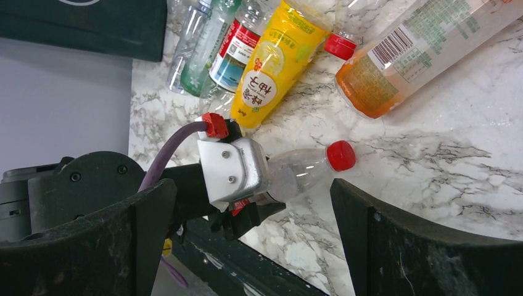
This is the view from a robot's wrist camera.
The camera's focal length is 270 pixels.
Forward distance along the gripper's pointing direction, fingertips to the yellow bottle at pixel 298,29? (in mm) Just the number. 202
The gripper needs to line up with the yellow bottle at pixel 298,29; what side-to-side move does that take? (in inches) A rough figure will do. right: 2
